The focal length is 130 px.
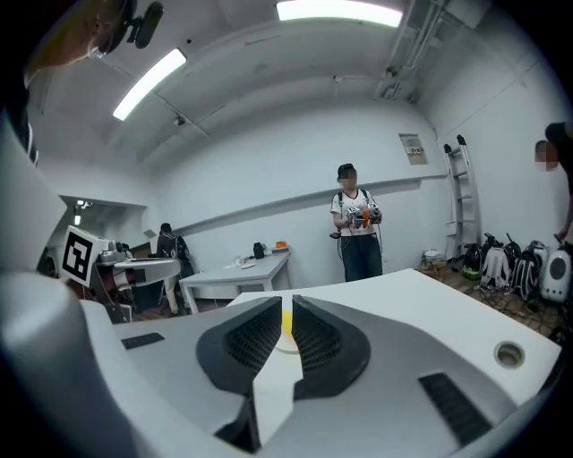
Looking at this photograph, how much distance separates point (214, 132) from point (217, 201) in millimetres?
1377

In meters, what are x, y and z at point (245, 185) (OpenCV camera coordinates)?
(-0.636, -0.664, 2.007)

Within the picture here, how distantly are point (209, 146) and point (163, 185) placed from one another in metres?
1.419

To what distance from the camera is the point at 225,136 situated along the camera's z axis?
6.689 feet

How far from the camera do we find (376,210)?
1.016 metres

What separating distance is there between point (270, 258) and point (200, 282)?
0.859 meters

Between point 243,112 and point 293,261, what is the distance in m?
2.639

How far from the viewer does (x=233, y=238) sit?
6.961 ft

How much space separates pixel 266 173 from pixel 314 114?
1292 millimetres

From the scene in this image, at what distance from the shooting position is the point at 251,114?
75.94 inches

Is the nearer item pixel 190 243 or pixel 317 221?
pixel 317 221

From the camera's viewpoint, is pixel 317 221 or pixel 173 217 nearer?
pixel 317 221

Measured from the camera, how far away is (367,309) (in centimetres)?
36.1

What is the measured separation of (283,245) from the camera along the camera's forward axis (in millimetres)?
1914

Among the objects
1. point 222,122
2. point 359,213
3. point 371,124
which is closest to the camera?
point 359,213

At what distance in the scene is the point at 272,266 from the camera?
1221mm

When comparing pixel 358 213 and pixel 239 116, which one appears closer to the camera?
pixel 358 213

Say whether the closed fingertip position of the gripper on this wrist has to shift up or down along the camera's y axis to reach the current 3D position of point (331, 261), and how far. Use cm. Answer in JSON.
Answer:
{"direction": "down", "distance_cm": 43.8}

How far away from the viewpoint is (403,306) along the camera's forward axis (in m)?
0.303

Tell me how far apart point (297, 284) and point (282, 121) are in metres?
2.617

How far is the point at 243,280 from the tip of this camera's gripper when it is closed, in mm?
1051

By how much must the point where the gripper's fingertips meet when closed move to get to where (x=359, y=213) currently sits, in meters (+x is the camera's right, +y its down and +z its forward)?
(0.621, -0.179, 0.955)

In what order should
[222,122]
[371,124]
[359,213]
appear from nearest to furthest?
[359,213] → [371,124] → [222,122]

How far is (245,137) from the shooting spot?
1.980m

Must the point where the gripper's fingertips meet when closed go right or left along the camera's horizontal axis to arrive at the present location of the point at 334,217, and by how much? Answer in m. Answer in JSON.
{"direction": "right", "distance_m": 0.512}

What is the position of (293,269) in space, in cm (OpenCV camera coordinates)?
(9.8, 62.5, 198.7)

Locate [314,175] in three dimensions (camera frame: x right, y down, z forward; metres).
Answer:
(0.399, -0.750, 1.840)
